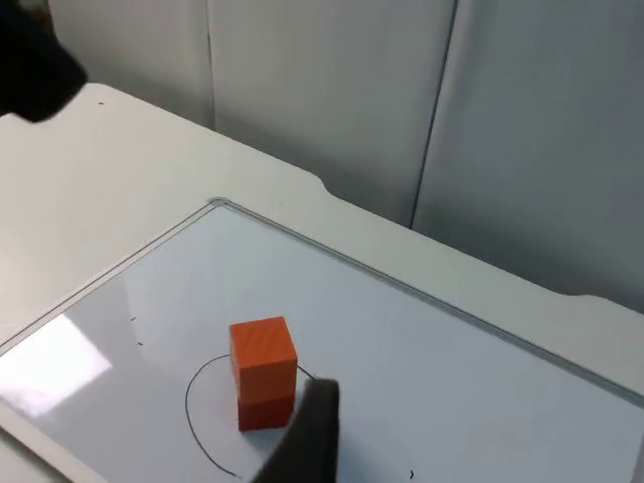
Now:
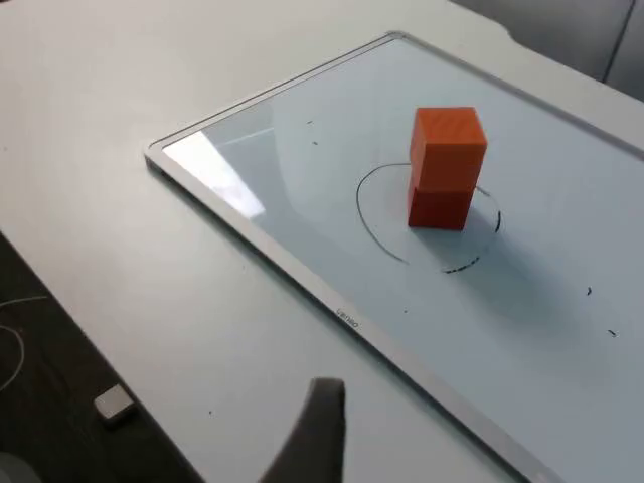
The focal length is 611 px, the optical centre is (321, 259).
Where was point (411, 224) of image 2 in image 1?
[241, 429]
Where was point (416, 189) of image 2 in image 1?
[239, 401]
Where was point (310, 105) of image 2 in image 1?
[134, 296]
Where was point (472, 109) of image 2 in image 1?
[282, 318]
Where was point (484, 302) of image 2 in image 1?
out of view
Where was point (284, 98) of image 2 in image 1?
[106, 291]
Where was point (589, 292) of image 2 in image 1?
[411, 475]
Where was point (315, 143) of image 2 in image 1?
[142, 344]
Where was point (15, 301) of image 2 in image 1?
out of view
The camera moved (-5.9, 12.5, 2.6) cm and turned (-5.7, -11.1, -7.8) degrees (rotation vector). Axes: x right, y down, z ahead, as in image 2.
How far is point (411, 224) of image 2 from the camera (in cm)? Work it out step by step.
Match in image 1: (241, 429)
Lens distortion: small
Without the rotation = (241, 429) rotated by (5.7, 11.1, 7.8) degrees = (342, 360)
Parallax in y = 360 - 224 = 136 px
Pixels from centre = 360 - 259 = 101 px
Depth = (focal length × move down - pixels from centre × move ahead) / parallax = (611 × 12.5 - 101 × 2.6) / 136 = (7637.5 - 262.6) / 136 = 7374.9 / 136 = 54.2 cm
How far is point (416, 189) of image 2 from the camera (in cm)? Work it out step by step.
Match in image 1: (239, 401)
Lens distortion: small
Without the rotation = (239, 401) rotated by (5.7, 11.1, 7.8) degrees = (344, 333)
Parallax in y = 333 - 189 = 144 px
Pixels from centre = 333 - 259 = 74 px
Depth = (focal length × move down - pixels from centre × move ahead) / parallax = (611 × 12.5 - 74 × 2.6) / 144 = (7637.5 - 192.4) / 144 = 7445.1 / 144 = 51.7 cm
